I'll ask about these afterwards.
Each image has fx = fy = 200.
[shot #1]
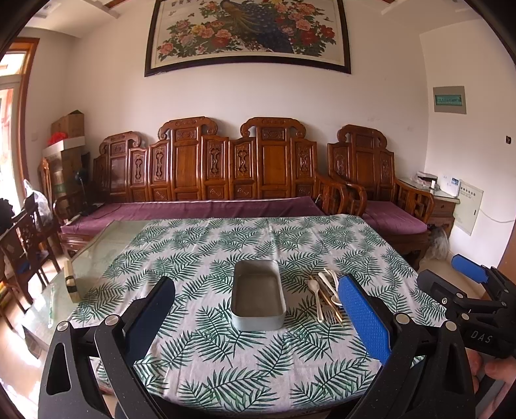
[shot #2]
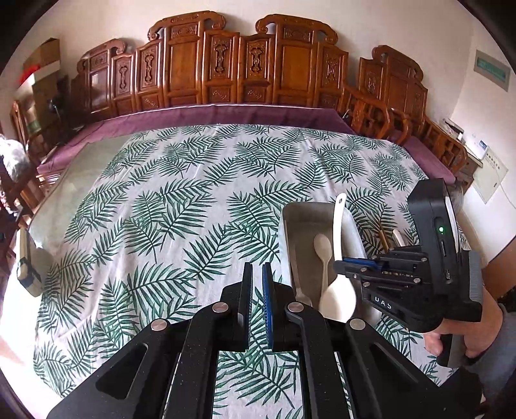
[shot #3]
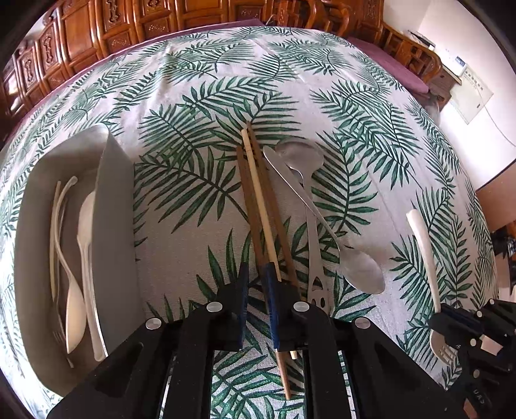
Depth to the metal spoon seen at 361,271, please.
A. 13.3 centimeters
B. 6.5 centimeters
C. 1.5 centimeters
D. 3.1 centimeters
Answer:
A
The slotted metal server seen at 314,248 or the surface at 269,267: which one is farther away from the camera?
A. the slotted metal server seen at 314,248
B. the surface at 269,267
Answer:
A
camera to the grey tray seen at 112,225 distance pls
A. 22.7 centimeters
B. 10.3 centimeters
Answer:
B
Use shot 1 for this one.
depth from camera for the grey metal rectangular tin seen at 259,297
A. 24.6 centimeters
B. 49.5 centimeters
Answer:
B
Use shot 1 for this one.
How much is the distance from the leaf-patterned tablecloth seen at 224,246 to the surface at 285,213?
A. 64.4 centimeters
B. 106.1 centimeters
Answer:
A
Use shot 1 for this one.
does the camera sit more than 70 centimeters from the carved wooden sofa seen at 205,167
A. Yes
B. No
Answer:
A
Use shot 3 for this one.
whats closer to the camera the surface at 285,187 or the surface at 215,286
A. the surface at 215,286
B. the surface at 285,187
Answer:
A
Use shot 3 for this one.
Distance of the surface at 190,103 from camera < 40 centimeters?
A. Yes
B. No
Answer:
A
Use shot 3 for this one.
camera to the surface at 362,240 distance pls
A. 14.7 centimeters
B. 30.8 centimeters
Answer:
A
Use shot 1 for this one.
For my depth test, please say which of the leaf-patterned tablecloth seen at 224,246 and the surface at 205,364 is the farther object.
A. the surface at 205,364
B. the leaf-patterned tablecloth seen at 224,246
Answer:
B
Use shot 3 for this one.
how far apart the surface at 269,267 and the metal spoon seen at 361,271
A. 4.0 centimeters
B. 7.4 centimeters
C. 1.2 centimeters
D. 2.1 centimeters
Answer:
B
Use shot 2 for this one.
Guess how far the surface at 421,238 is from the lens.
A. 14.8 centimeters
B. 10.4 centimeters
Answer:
B
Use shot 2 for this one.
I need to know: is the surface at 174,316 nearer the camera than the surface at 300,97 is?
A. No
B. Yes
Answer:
B
